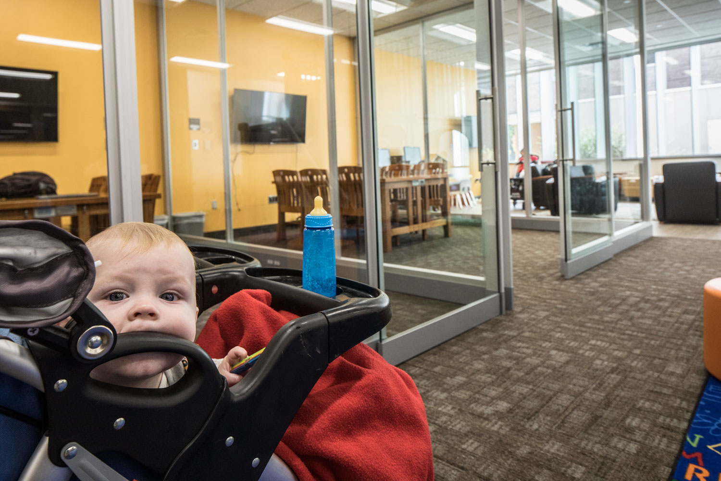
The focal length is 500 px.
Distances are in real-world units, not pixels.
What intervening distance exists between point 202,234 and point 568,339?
263cm

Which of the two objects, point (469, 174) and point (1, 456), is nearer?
point (1, 456)

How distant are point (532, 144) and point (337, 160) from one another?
10499 mm

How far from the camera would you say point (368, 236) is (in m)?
2.27

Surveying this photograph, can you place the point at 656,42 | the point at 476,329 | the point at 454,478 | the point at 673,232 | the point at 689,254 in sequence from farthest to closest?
the point at 656,42 > the point at 673,232 > the point at 689,254 > the point at 476,329 > the point at 454,478

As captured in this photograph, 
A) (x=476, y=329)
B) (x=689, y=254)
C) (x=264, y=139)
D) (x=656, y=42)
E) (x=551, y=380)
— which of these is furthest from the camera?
(x=656, y=42)

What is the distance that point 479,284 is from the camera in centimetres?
293

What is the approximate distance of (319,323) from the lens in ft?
2.23

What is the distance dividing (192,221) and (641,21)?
209 inches

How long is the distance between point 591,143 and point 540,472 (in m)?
3.88

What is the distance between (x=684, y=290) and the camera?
135 inches

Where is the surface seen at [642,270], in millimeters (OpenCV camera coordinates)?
(2327, 244, 4117)

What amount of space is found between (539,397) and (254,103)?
8.61 feet

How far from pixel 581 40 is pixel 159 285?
4.72 m

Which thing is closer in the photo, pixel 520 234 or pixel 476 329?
pixel 476 329

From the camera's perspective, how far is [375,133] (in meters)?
2.28

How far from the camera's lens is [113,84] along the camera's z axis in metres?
1.79

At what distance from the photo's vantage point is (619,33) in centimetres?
514

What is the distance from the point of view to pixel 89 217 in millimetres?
1962

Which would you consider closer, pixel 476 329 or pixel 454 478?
pixel 454 478

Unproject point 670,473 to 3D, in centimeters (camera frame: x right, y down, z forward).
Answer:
(87, 65, 140)

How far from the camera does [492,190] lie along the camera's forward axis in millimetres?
2963

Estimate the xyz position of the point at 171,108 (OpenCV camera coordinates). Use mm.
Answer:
(-1267, -883, 3355)
